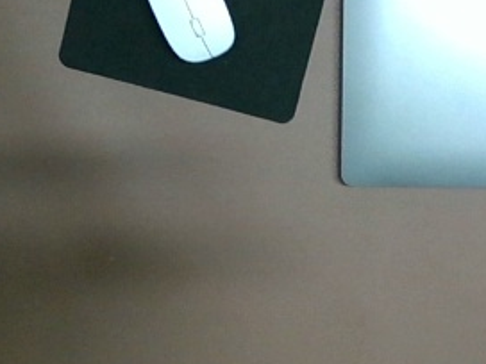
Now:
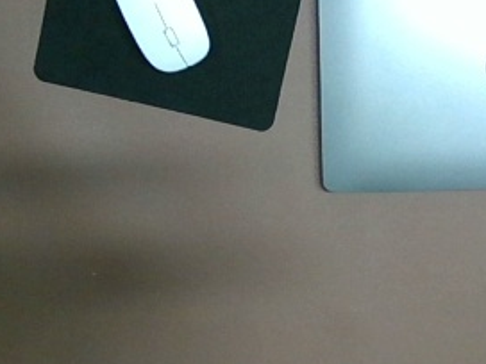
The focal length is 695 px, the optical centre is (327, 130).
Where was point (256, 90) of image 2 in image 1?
[278, 82]
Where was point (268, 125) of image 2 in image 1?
[289, 118]
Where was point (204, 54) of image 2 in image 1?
[229, 45]
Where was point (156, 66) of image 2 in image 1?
[180, 56]
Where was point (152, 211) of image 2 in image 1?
[171, 199]
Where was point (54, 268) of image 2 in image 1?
[72, 252]
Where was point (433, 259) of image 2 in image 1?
[446, 255]
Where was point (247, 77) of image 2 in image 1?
[270, 70]
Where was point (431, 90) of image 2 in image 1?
[451, 88]
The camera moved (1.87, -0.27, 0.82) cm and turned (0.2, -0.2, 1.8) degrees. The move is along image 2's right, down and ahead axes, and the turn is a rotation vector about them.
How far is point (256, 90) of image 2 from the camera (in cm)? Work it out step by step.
In image 1: (278, 82)
Lens distortion: small
Without the rotation = (278, 82) rotated by (-0.2, 0.2, -1.8) degrees = (279, 86)
Shift in x = 279 − 256 = 23 px
Pixels from centre = 279 − 327 = -48 px
Depth = (focal length × move right − pixels from centre × move ahead) ÷ shift = (695 × 1.87 − (-48) × 0.82) ÷ 23 = (1299.65 − (-39.36)) ÷ 23 = 1339.01 ÷ 23 = 58.2 cm
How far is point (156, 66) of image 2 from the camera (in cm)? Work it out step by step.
In image 1: (180, 56)
Lens distortion: small
Without the rotation = (180, 56) rotated by (-0.2, 0.2, -1.8) degrees = (180, 63)
Shift in x = 180 − 156 = 24 px
Pixels from centre = 180 − 327 = -147 px
Depth = (focal length × move right − pixels from centre × move ahead) ÷ shift = (695 × 1.87 − (-147) × 0.82) ÷ 24 = (1299.65 − (-120.54)) ÷ 24 = 1420.19 ÷ 24 = 59.2 cm
